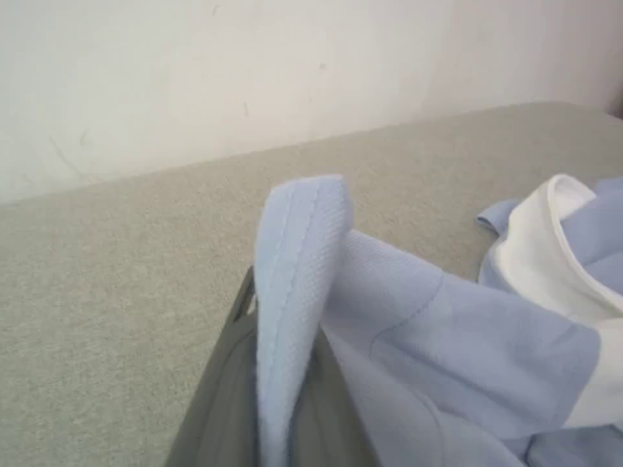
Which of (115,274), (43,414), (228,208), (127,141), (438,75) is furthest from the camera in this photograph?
(438,75)

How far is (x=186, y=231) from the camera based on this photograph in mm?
258

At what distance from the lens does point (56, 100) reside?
364mm

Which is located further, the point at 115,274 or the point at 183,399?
the point at 115,274

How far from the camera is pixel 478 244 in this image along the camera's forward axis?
258 millimetres

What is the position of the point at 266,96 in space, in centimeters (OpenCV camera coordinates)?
(-6.8, -20.6, 47.3)

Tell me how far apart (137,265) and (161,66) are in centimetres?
29.7

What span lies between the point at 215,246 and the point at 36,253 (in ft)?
0.481

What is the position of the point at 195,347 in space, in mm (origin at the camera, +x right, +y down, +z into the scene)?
(-68, 67, 182)

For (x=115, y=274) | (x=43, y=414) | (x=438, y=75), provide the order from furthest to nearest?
(x=438, y=75), (x=115, y=274), (x=43, y=414)

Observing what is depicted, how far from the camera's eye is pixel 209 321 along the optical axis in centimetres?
19.4

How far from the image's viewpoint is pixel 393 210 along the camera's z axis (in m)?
0.286

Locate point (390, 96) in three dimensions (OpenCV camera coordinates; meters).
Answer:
(0.135, -0.238, 0.561)

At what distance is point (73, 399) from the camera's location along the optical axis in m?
0.157

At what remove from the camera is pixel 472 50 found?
1.846 ft

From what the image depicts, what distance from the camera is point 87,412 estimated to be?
15.4cm

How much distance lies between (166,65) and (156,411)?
403 mm

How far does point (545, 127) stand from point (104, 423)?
1.880 feet

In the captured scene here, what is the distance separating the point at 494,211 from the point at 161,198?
0.293 meters

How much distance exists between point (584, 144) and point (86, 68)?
2.055 feet

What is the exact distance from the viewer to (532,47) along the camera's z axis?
0.612 meters

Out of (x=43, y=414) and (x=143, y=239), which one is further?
(x=143, y=239)

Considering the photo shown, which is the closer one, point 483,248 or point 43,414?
point 43,414
